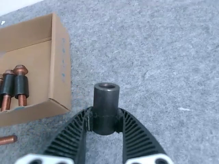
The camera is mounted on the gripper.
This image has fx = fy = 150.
Is the sleeve located at 106,99 located more distant from the camera compared to the surface at 173,99?
Nope.
please estimate depth for the surface at 37,114
The estimated depth of the surface at 37,114 from the camera is 203 millimetres.
From the camera's viewpoint, is the surface at 67,138 closer in than the surface at 119,142?
Yep.
Distance from camera: which is greater, the surface at 83,129 or the surface at 151,97?
Depth comparison of the surface at 83,129 and the surface at 151,97: the farther is the surface at 151,97.
How far do you reckon the surface at 3,18 is from the surface at 37,114?
Between the surface at 3,18 and the surface at 37,114, the distance is 296 millimetres.
What's the camera depth reading for the surface at 3,18?
The surface at 3,18 has a depth from the camera of 361 millimetres.
